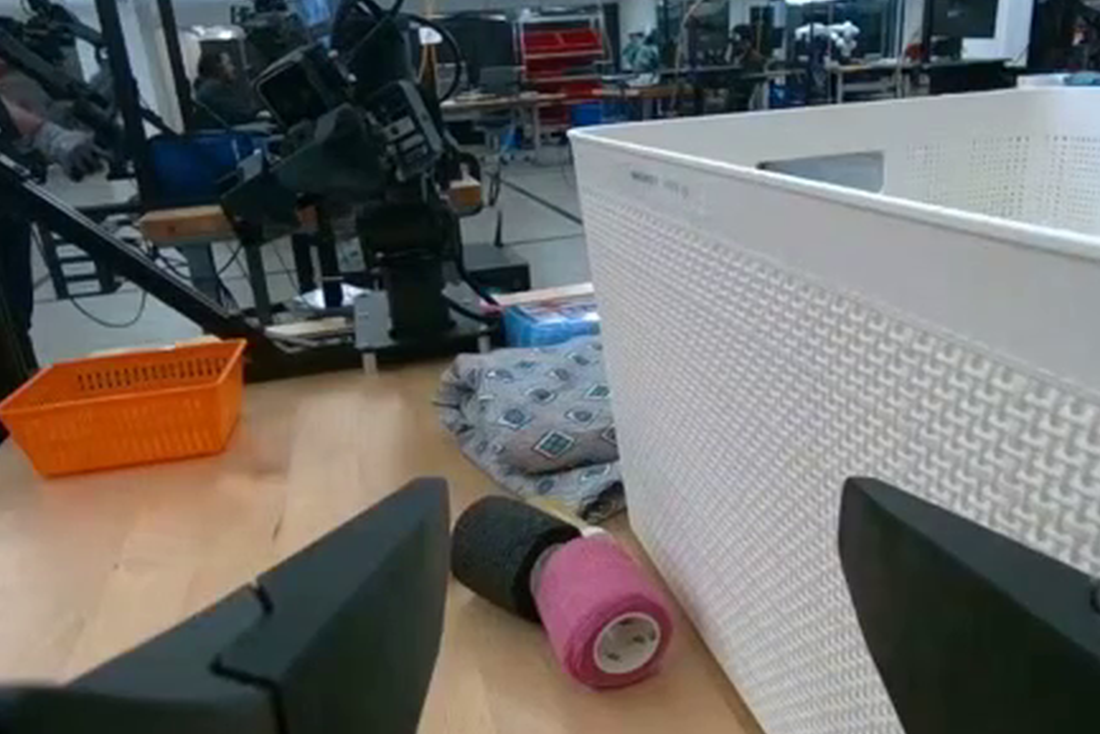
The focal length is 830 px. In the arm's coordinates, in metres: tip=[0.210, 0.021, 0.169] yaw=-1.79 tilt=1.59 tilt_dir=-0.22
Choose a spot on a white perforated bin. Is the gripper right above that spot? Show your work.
White perforated bin: pixel (1065, 336)
Spot straight below the gripper: below the picture
Error right in the picture: about 0.067 m
Error up in the picture: about 0.028 m
Picture right, in the arm's axes = (cos(yaw), sin(yaw)) = (cos(-1.79), sin(-1.79)) = (-0.217, -0.976)
Picture up, in the arm's axes = (-sin(yaw), cos(yaw)) = (0.976, -0.217)
Move = error right * picture right + error up * picture up = 0.067 * (-0.217, -0.976) + 0.028 * (0.976, -0.217) = (0.013, -0.071) m
Goal = tip + move = (0.210, 0.021) + (0.013, -0.071) = (0.223, -0.050) m
Length of the move = sqrt(0.013^2 + (-0.071)^2) = 0.072 m
Lined up (within 0.02 m)? 0.072 >= 0.02, so no
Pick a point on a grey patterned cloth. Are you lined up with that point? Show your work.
Grey patterned cloth: pixel (527, 417)
Spot straight below the gripper: below the picture
Error right in the picture: about -0.055 m
Error up in the picture: about 0.371 m
Picture right, in the arm's axes = (cos(yaw), sin(yaw)) = (cos(-1.79), sin(-1.79)) = (-0.217, -0.976)
Picture up, in the arm's axes = (-sin(yaw), cos(yaw)) = (0.976, -0.217)
Move = error right * picture right + error up * picture up = -0.055 * (-0.217, -0.976) + 0.371 * (0.976, -0.217) = (0.374, -0.027) m
Goal = tip + move = (0.210, 0.021) + (0.374, -0.027) = (0.584, -0.006) m
Length of the move = sqrt(0.374^2 + (-0.027)^2) = 0.375 m
Lined up (within 0.02 m)? 0.375 >= 0.02, so no
